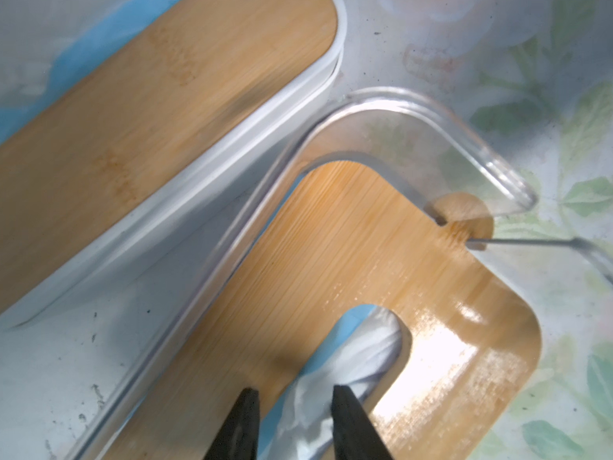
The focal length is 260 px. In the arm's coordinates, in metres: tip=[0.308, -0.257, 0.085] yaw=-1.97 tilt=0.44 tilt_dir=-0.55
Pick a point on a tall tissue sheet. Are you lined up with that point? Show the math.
Tall tissue sheet: at (309, 442)
Spot straight below the gripper: (296, 383)
Error right in the picture ~ 0.005 m
Error up in the picture ~ -0.021 m
Picture right, in the arm's axes = (cos(yaw), sin(yaw)) = (cos(-1.97), sin(-1.97)) = (-0.389, -0.921)
Picture up, in the arm's axes = (-sin(yaw), cos(yaw)) = (0.921, -0.389)
Move = error right * picture right + error up * picture up = 0.005 * (-0.389, -0.921) + (-0.021) * (0.921, -0.389) = (-0.021, 0.004) m
New position = tip + move = (0.308, -0.257) + (-0.021, 0.004) = (0.287, -0.253) m
Length of the move = sqrt((-0.021)**2 + 0.004**2) = 0.021 m
Lined up (within 0.02 m)? 0.021 >= 0.02, so no
